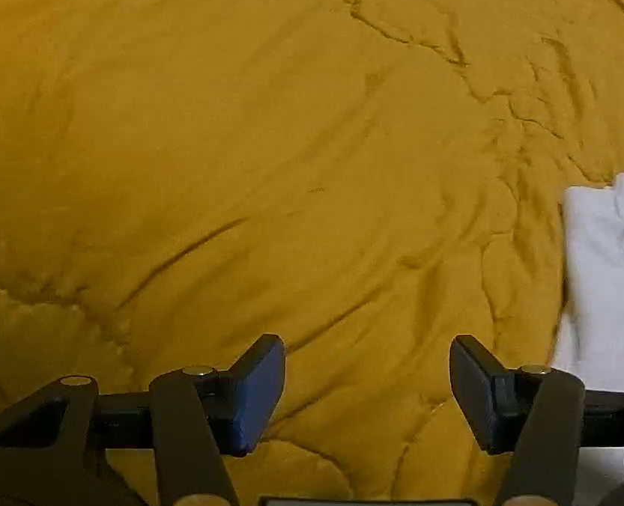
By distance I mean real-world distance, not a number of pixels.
Q1. How far does pixel (282, 423) sit from pixel (47, 156)? A rough figure will do.
A1. Around 16 cm.

Q2. Which is at less depth: pixel (5, 126) or pixel (188, 50)?
A2. Pixel (5, 126).

Q3. How much deeper does pixel (431, 119) sit in the image than pixel (482, 288)? A rough figure will do.
A3. Around 9 cm.

Q4. Work out how far pixel (188, 50) is from pixel (431, 119). A rough figure will do.
A4. Around 17 cm.

Q5. Is the gap between the camera and pixel (282, 423) smaller than 10 cm? True or false?
A5. False.

Q6. Tell me the distance from the viewpoint to pixel (321, 364). A rough figure will do.
A6. Around 23 cm.

Q7. Checking: how far is pixel (47, 156) from my camera right now? A rough figure will do.
A7. Around 23 cm.

